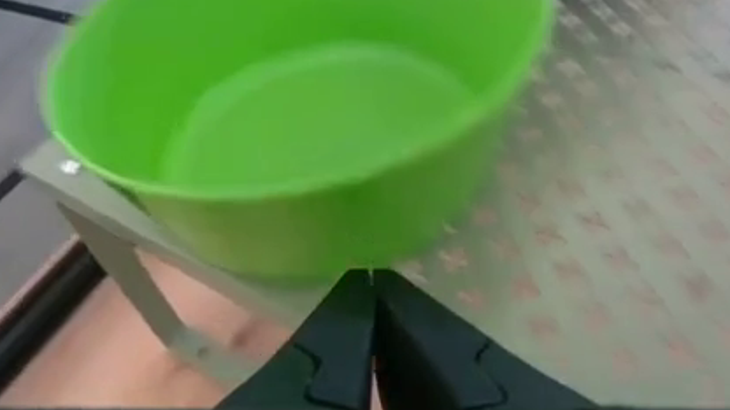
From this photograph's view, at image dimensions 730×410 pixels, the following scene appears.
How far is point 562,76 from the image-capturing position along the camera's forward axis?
0.179 metres

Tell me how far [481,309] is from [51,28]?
102.56 inches

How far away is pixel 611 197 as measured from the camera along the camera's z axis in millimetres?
147

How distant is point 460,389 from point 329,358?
0.64 inches

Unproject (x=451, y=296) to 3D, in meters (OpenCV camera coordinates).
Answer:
(0.020, 0.022, 0.135)

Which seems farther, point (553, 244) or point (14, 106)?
point (14, 106)

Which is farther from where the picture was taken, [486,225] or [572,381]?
[486,225]

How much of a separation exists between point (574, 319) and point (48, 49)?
2480 millimetres

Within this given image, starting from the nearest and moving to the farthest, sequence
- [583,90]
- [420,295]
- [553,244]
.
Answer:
[420,295]
[553,244]
[583,90]

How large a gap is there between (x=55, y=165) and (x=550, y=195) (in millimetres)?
159

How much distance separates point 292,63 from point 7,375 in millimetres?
234

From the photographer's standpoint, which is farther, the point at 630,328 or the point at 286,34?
the point at 286,34

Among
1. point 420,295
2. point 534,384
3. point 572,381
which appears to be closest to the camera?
point 534,384

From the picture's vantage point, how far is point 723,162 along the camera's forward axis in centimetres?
14.9

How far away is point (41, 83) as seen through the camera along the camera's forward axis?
1.991 metres

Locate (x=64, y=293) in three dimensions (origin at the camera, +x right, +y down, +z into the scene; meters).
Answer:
(-0.169, 0.050, 0.307)

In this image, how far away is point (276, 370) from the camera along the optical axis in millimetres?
66

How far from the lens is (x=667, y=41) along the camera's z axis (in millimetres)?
181

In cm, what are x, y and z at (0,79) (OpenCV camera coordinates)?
(-138.8, -47.9, 204.8)

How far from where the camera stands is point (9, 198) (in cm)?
161.2

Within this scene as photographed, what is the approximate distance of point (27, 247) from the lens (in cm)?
147.8

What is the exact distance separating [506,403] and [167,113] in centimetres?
14.4

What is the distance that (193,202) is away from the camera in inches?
4.26
